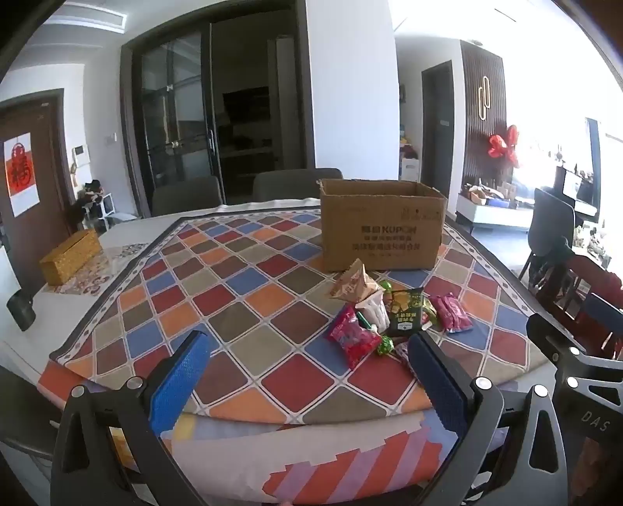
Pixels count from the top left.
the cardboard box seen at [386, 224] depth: 39.6 cm
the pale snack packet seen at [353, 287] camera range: 31.0 cm
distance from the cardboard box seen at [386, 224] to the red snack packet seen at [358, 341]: 21.6 cm
